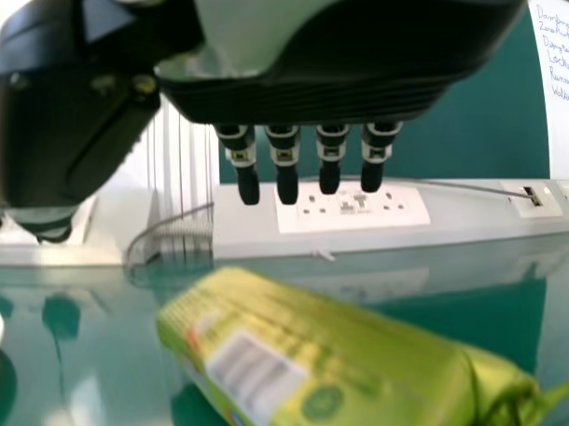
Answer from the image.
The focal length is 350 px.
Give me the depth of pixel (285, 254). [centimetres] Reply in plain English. The depth of pixel (285, 254) is 44cm.
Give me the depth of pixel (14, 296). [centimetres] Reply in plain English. The depth of pixel (14, 296) is 30cm.
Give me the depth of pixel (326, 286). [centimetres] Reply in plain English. The depth of pixel (326, 286) is 35cm.
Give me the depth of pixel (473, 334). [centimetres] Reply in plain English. The depth of pixel (473, 334) is 26cm.
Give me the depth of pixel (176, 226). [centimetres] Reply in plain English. The depth of pixel (176, 226) is 48cm.
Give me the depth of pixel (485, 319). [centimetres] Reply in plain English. The depth of pixel (485, 319) is 28cm.
